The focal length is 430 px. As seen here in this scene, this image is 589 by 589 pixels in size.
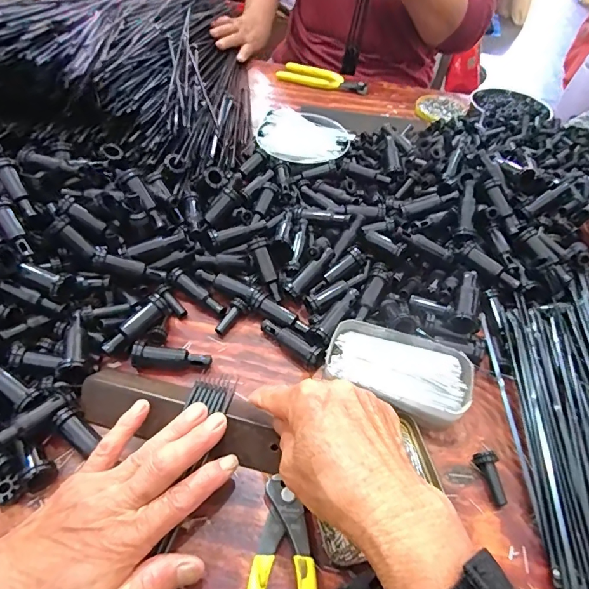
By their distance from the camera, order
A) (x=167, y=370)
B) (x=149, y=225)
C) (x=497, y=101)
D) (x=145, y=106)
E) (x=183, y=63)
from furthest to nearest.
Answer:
(x=497, y=101), (x=183, y=63), (x=145, y=106), (x=149, y=225), (x=167, y=370)

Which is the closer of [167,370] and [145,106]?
[167,370]

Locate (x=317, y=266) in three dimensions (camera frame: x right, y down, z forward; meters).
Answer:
(0.024, -0.028, 0.437)

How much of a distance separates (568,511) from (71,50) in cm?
67.1

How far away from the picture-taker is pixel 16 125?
0.500 meters

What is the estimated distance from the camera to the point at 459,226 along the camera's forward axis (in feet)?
1.493

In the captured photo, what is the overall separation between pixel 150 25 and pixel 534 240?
0.622 metres

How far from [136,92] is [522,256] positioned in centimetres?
49.7

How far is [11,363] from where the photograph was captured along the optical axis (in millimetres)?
342

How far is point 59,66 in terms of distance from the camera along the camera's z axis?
0.494 meters

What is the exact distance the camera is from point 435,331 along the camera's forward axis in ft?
1.334

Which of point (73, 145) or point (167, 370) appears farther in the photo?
point (73, 145)

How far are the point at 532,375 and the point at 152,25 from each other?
69.9 cm

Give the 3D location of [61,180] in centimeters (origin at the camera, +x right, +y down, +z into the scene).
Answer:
(-23.6, -11.5, 43.2)

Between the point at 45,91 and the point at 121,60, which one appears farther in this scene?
the point at 121,60

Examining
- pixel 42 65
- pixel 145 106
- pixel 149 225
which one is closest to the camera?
pixel 149 225

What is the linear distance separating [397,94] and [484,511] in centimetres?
69.0

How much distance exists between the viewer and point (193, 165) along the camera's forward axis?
506 mm

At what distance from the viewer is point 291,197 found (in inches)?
20.22

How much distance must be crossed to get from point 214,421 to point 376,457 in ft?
0.429

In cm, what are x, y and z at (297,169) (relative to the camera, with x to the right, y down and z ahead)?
(0.5, -16.3, 55.8)

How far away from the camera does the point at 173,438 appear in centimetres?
30.0

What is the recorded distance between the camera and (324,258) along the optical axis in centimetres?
43.9
